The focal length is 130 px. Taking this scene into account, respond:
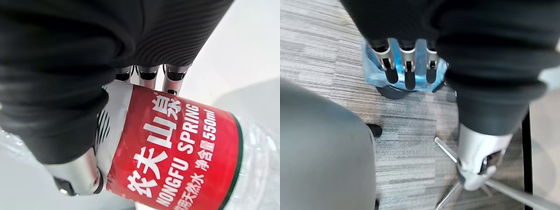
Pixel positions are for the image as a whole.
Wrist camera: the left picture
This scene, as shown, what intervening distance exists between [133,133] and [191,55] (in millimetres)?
61

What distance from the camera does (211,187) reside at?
0.085 meters

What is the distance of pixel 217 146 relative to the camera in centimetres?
8.4

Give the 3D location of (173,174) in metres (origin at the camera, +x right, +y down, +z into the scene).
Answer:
(0.024, 0.040, 0.083)

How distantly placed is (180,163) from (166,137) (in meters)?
0.018

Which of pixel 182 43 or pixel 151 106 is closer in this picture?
pixel 182 43

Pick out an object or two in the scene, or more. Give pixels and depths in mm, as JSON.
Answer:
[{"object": "label", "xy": [174, 153], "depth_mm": 85}]

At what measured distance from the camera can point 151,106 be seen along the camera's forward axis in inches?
3.63

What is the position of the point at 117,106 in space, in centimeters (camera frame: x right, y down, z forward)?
(-1.3, -0.3, 9.2)

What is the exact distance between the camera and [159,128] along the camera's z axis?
8.8 cm

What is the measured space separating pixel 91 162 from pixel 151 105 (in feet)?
0.171

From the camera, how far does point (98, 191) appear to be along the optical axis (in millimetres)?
91

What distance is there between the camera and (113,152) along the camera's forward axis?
89mm

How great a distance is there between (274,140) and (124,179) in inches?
3.82

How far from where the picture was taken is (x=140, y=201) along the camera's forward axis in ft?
0.304

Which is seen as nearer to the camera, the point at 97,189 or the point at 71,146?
the point at 71,146

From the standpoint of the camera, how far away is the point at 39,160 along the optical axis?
0.066 m

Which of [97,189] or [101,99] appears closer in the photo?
[101,99]
